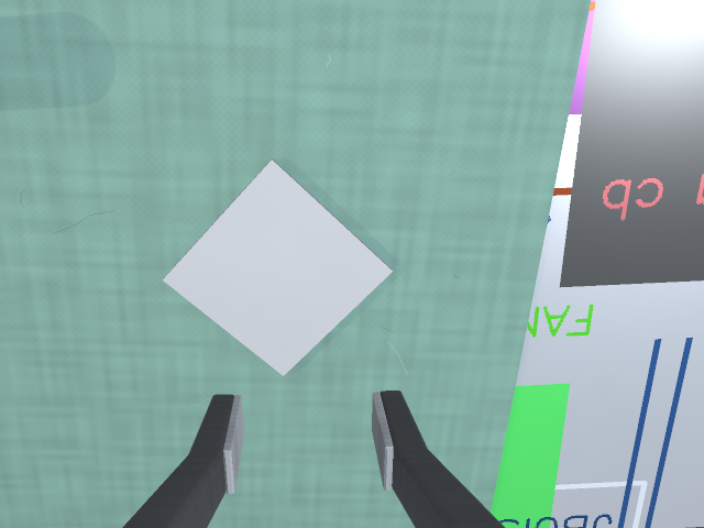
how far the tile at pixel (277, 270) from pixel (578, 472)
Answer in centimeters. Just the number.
18.7
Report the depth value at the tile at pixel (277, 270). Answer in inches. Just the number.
8.8
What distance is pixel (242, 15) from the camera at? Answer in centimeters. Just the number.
19.2
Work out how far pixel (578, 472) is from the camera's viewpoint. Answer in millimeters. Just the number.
279
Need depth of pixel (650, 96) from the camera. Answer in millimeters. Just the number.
219
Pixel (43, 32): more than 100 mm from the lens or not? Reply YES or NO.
YES
